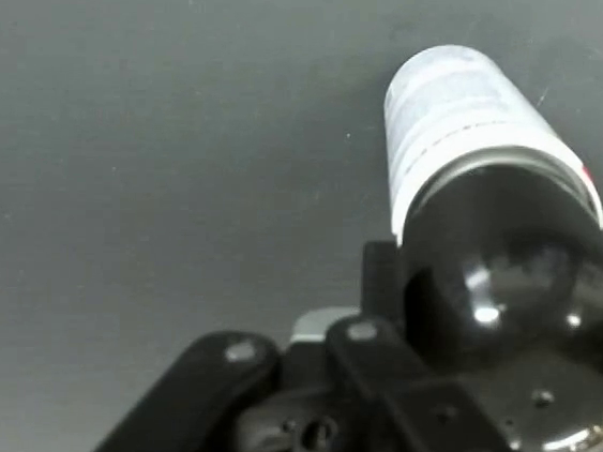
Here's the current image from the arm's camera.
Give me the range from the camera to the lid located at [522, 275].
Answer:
144 millimetres
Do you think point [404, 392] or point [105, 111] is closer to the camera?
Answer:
point [404, 392]
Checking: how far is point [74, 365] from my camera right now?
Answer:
384 millimetres
